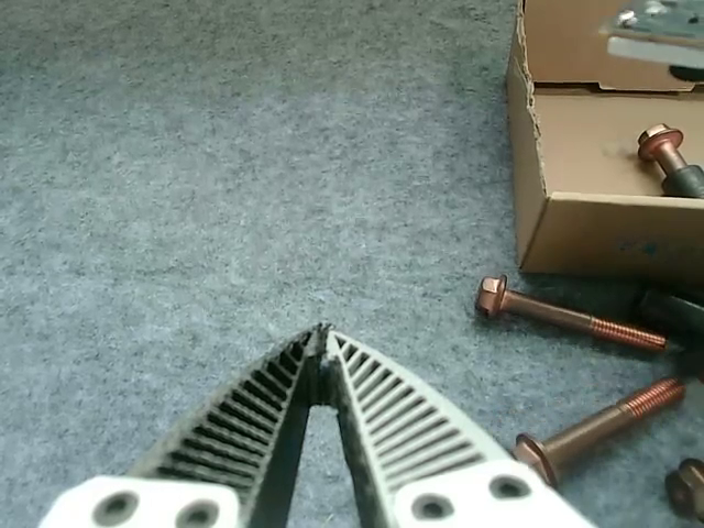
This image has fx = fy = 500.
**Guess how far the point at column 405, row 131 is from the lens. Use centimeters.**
28.9 centimeters, roughly.

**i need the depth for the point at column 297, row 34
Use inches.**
Estimated at 13.9 inches.

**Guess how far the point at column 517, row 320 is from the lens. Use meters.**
The point at column 517, row 320 sits about 0.215 meters away.

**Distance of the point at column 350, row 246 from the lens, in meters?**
It's roughly 0.245 meters from the lens.

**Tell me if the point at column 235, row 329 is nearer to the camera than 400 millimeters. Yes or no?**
yes

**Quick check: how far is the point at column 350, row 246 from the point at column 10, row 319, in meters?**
roughly 0.166 meters

